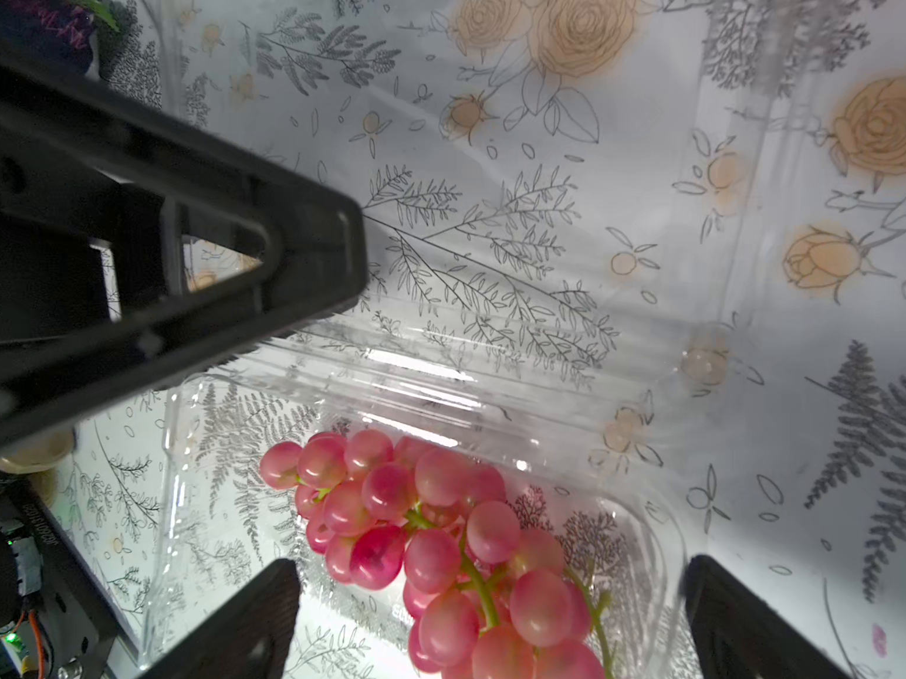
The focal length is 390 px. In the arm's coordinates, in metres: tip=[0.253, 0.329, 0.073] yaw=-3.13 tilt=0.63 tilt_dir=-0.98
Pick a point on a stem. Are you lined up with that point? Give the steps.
Stem: at (604, 602)
Going straight down, the gripper lands at: (547, 504)
Offset right in the picture: about 0.021 m
Offset up in the picture: about -0.031 m
Picture right, in the arm's axes = (cos(yaw), sin(yaw)) = (cos(-3.13), sin(-3.13)) = (-1.000, -0.012)
Picture up, in the arm's axes = (-sin(yaw), cos(yaw)) = (0.012, -1.000)
Move = offset right * picture right + offset up * picture up = 0.021 * (-1.000, -0.012) + (-0.031) * (0.012, -1.000) = (-0.021, 0.031) m
New position = tip + move = (0.253, 0.329) + (-0.021, 0.031) = (0.232, 0.360) m
Length of the move = sqrt((-0.021)^2 + 0.031^2) = 0.037 m
Lined up (within 0.02 m)? 0.037 >= 0.02, so no
